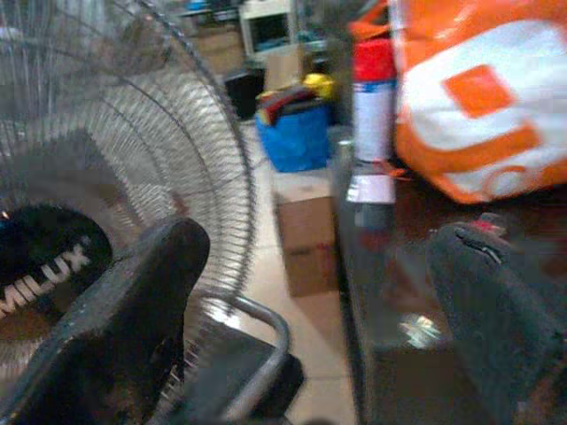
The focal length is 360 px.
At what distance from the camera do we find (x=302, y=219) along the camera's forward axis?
38.98 inches

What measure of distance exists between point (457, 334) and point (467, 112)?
0.401 metres

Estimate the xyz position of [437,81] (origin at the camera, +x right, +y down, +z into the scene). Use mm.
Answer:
(177, -153, 420)

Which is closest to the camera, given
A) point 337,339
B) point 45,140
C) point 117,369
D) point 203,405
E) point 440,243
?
point 117,369

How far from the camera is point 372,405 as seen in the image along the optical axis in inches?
15.04

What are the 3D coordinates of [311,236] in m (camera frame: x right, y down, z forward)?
(0.070, 0.069, 1.000)

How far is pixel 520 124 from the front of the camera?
16.27 inches

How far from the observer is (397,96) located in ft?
1.717

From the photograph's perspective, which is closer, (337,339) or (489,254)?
(489,254)

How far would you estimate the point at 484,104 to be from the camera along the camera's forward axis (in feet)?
1.346

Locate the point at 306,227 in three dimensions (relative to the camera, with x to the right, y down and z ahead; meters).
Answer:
(0.055, 0.042, 0.993)

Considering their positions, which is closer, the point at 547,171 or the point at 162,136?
the point at 162,136

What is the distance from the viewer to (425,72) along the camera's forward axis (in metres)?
0.426

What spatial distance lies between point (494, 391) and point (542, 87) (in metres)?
0.435

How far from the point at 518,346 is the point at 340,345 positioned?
2.902 feet

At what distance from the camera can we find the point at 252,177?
0.377 metres

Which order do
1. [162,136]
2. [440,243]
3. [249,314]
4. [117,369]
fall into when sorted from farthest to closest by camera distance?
1. [249,314]
2. [162,136]
3. [440,243]
4. [117,369]

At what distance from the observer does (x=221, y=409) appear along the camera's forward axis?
43.2 centimetres

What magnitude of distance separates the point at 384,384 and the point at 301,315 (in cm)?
62.5

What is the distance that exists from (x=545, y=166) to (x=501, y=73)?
0.134 meters

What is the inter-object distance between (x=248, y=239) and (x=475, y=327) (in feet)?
1.062

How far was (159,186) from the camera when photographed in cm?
32.2

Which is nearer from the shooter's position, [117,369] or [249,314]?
[117,369]
